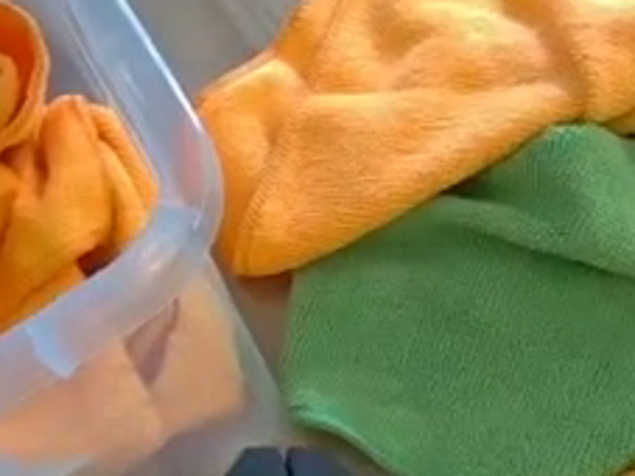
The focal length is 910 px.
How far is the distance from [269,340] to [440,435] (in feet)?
0.240

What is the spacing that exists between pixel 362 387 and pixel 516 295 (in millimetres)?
57

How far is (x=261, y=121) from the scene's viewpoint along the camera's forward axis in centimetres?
35.0

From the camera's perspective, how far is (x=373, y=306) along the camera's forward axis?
311 mm

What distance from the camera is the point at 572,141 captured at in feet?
0.964

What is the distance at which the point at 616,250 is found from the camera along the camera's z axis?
281 millimetres

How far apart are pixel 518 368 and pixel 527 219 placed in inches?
1.81

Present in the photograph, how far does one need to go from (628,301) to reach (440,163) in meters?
0.071

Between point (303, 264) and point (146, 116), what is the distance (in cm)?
13.6

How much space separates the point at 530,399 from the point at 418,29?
0.143 metres

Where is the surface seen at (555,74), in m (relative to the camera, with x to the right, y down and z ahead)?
(0.074, -0.051, 0.307)

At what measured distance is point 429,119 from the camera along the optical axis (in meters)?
0.318

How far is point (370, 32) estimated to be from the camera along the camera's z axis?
1.182 feet

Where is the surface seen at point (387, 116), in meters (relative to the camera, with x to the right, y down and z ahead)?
(0.023, -0.041, 0.327)

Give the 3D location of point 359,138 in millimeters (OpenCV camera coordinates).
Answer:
(13, -33, 325)

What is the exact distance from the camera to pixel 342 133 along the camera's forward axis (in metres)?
0.330

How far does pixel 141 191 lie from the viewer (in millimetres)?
323

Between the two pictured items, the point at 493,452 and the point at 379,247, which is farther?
the point at 379,247

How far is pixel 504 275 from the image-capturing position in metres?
0.298
